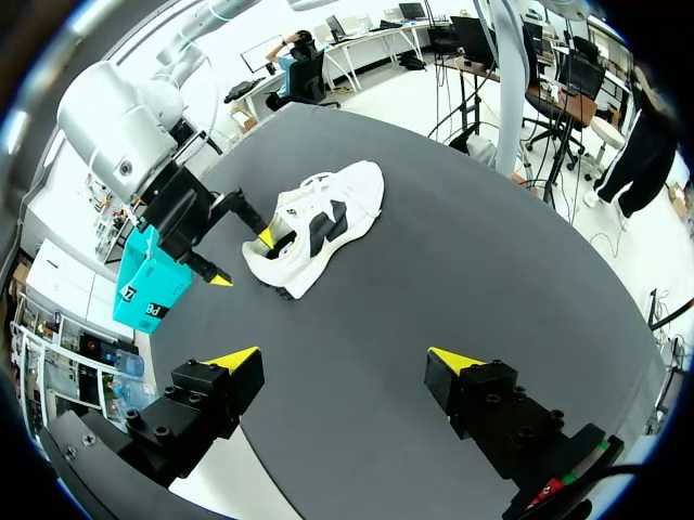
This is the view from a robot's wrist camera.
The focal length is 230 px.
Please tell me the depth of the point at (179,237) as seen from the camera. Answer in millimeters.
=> About 185 mm
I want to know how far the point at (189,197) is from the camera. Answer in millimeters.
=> About 199 mm
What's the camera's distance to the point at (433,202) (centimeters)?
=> About 36.9 cm
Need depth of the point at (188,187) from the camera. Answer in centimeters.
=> About 19.8 cm
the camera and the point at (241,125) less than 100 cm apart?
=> Nope
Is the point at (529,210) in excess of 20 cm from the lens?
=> Yep
